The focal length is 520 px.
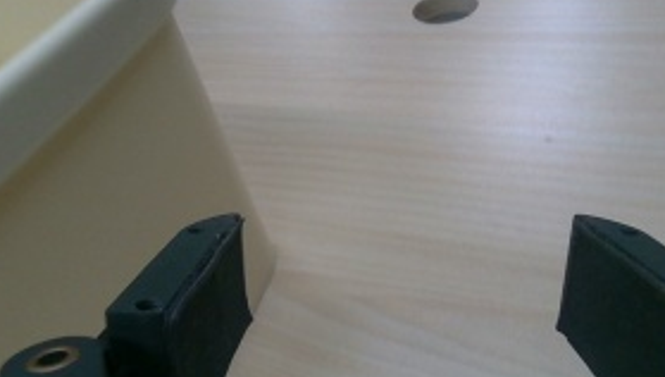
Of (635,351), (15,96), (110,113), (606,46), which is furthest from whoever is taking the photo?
(606,46)

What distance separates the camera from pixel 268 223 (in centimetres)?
27.9

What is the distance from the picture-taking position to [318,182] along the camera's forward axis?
0.293 metres

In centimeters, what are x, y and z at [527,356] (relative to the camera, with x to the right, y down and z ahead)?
(7.6, 6.5, 19.4)

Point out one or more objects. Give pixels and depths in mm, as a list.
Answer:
- bin (32, 177): 132 mm

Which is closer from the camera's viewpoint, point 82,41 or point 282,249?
point 82,41

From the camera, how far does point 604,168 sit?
0.251m

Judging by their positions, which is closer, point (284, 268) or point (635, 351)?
point (635, 351)

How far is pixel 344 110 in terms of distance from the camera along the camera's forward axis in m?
0.335

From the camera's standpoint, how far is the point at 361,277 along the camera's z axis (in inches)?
9.43

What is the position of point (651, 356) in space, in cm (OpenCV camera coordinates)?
(4.7, 2.4, 7.2)

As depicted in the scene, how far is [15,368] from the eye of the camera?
0.208 feet

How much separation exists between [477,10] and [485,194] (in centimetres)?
18.9

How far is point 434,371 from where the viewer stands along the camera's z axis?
19.9 cm

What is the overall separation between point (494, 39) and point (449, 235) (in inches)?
6.86

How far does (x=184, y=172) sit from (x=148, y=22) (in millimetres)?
51

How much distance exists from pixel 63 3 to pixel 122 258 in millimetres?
106

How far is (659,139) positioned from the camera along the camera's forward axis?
0.839 feet
